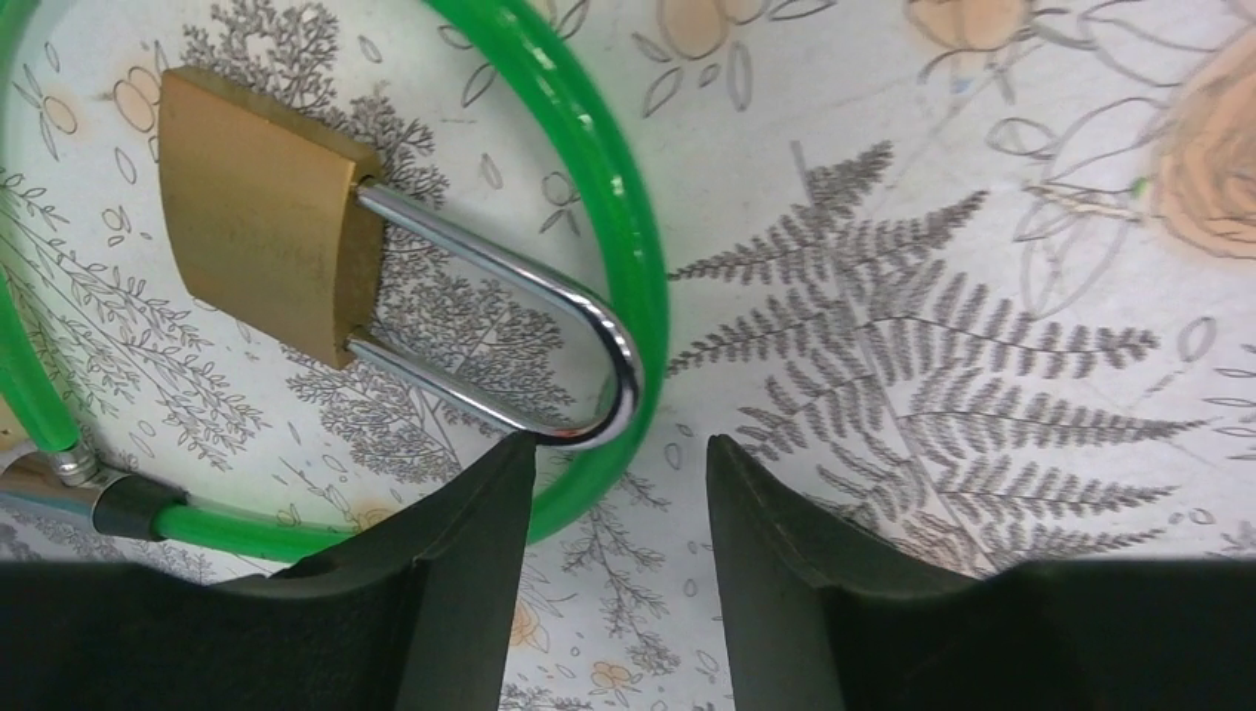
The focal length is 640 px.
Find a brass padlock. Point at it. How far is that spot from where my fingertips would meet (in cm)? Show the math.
Where the fingertips would meet: at (621, 442), depth ~ 14.9 cm
Brass padlock: at (276, 199), depth ~ 13.1 cm
Ahead = object depth - fingertip depth = 13.1 - 14.9 = -1.8 cm
Right of the fingertips ~ -7.1 cm
Down from the fingertips ~ -5.2 cm
Straight-line distance = sqrt(ahead**2 + right**2 + down**2) = sqrt((-1.8)**2 + (-7.1)**2 + (-5.2)**2) = 9.0 cm
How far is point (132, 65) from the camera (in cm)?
14.2
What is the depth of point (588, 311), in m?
0.136
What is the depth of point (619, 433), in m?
0.152
